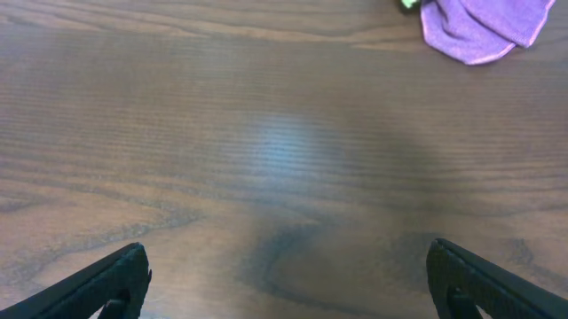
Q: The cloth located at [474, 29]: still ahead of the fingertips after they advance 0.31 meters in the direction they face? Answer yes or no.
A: no
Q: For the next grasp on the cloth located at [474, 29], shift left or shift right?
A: right
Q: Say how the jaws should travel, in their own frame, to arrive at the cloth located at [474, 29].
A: right by 0.177 meters, up by 0.070 meters and forward by 0.219 meters
